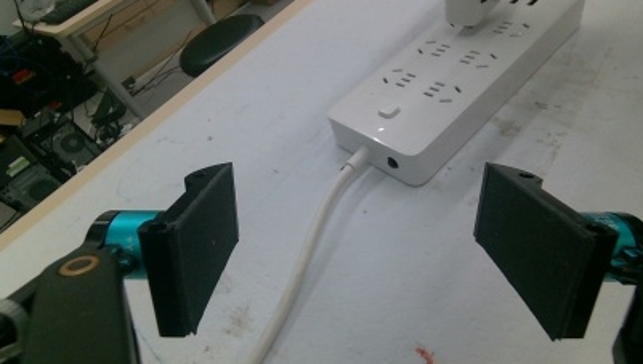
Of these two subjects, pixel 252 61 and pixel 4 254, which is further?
pixel 252 61

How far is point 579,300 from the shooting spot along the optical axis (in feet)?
0.225

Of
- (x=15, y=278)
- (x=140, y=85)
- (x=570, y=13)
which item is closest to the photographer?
(x=570, y=13)

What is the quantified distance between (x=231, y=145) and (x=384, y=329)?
0.218 metres

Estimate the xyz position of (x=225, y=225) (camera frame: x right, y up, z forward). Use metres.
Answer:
(-0.027, -0.012, 0.098)

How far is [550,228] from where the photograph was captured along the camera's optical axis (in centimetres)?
7.5

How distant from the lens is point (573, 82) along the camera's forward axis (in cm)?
24.5

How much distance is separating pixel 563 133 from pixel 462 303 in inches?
5.26

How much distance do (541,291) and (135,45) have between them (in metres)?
1.980

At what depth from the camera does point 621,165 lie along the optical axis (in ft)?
0.638

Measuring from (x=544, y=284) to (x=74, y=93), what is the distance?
2.779 meters

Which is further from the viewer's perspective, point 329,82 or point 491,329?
point 329,82

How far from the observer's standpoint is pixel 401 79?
0.261 metres

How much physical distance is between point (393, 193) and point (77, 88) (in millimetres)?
2650

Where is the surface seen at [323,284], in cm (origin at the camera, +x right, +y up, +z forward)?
(0.1, -6.1, 20.6)

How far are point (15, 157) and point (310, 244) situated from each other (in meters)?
1.519

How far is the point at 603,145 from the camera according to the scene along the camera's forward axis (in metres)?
0.206

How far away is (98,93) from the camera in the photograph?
2.324 m

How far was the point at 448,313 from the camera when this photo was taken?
6.85 inches

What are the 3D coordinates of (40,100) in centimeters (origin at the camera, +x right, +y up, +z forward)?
(-171.8, 50.1, 213.3)

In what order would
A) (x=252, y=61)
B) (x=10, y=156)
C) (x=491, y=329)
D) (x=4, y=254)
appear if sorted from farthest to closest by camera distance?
(x=10, y=156) → (x=252, y=61) → (x=4, y=254) → (x=491, y=329)

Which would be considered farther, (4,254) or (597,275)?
(4,254)

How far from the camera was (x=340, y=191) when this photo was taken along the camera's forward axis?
24.7cm
